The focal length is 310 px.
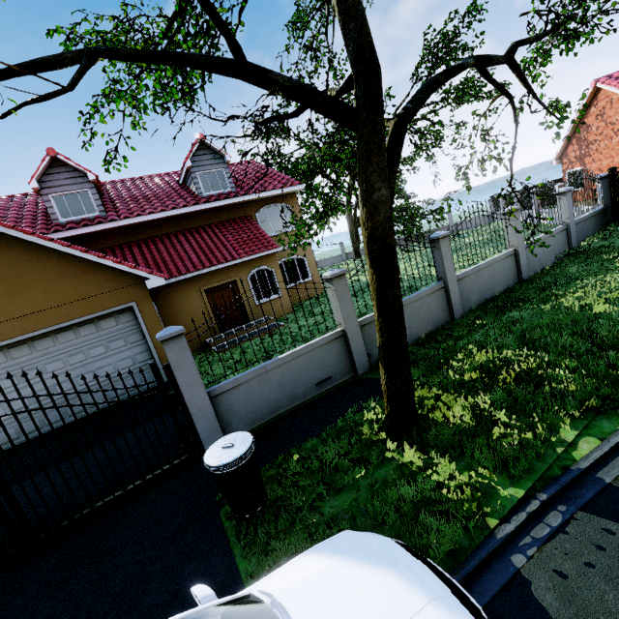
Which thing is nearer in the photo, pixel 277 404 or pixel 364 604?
pixel 364 604

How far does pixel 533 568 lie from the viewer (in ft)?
9.32

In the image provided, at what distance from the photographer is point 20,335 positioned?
776cm

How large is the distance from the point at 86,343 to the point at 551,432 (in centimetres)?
1038

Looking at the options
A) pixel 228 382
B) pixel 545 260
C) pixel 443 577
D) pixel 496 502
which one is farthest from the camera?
pixel 545 260

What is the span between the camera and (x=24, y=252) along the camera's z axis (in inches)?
304

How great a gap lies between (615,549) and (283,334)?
10.0 meters

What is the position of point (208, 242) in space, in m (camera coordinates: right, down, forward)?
(-4.72, -3.14, 14.47)

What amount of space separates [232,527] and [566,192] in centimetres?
1509

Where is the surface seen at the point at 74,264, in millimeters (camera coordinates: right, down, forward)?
(-6222, -1193, 8211)

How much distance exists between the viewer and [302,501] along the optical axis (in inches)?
161

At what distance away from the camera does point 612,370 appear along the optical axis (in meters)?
4.88

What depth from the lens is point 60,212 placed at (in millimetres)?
12766

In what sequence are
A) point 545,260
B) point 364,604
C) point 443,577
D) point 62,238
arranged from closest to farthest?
point 364,604, point 443,577, point 545,260, point 62,238

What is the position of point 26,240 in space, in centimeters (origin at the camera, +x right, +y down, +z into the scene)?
(-707, -173, 773)

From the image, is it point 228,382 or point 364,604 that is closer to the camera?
point 364,604

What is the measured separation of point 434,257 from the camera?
8883 mm

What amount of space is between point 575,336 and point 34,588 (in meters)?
9.59

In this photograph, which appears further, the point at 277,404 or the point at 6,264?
the point at 6,264

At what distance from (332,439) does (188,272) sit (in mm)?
10197

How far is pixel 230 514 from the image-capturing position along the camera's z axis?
434cm

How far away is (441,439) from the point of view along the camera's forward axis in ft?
14.6

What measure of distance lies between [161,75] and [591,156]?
23.7 m
